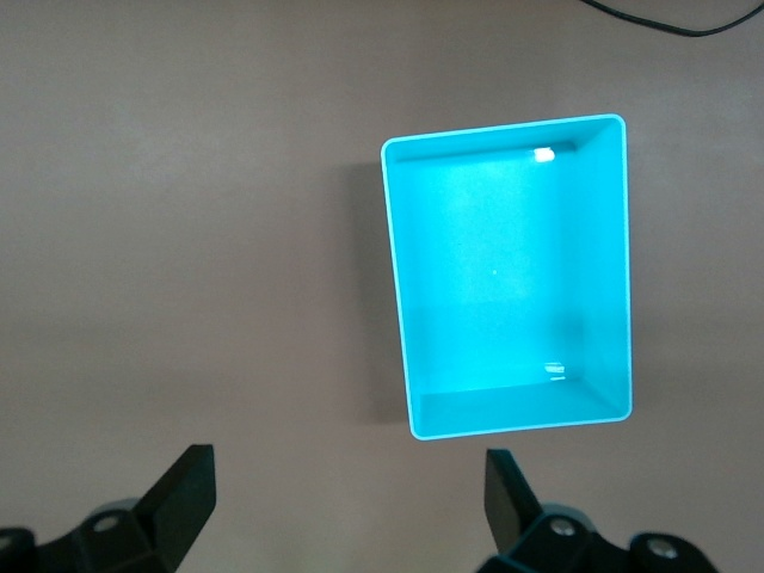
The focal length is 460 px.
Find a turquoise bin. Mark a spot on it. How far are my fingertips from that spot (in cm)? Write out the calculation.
Where the fingertips would meet: pixel (354, 456), depth ≈ 16.4 cm
Turquoise bin: pixel (507, 215), depth ≈ 55.9 cm
Forward = object depth - fingertip depth = 55.9 - 16.4 = 39.5 cm
Right of the fingertips ≈ 16.0 cm
Down from the fingertips ≈ -14.8 cm
Total distance = √(forward² + right² + down²) = √(39.5² + 16.0² + (-14.8)²) = 45.1 cm
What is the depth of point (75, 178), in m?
0.56
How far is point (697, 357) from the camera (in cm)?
58.7
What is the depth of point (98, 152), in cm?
55.6
